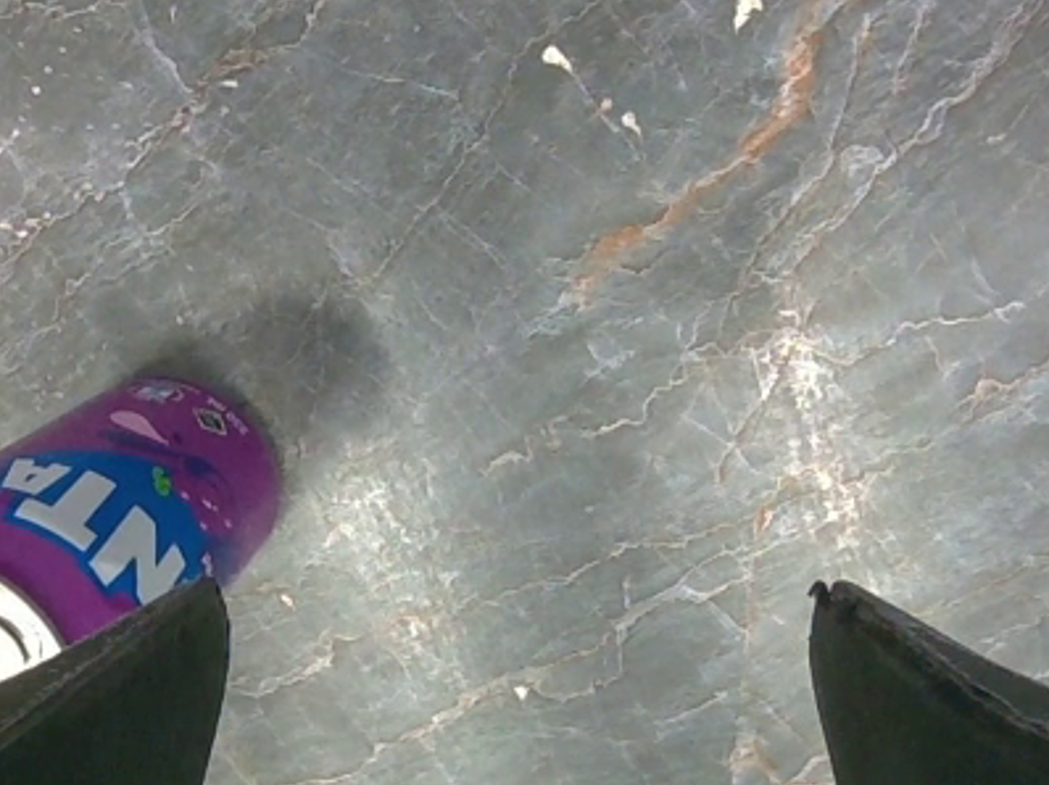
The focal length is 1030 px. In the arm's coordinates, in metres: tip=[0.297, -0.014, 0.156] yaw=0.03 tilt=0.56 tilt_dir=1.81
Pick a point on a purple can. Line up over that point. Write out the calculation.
Purple can: at (54, 551)
Spot straight below the gripper: (586, 385)
Error right in the image ≈ -0.100 m
Error up in the image ≈ -0.013 m
Image right, in the arm's axes = (cos(yaw), sin(yaw)) = (cos(0.03), sin(0.03)) = (1.000, 0.030)
Image up, in the arm's axes = (-sin(yaw), cos(yaw)) = (-0.030, 1.000)
Move = error right × image right + error up × image up = -0.100 × (1.000, 0.030) + (-0.013) × (-0.030, 1.000) = (-0.100, -0.016) m
Goal = tip + move = (0.297, -0.014) + (-0.100, -0.016) = (0.197, -0.030) m
Length of the move = √((-0.100)² + (-0.016)²) = 0.101 m
Lined up before moving (within 0.02 m)? 0.101 ≥ 0.02, so no
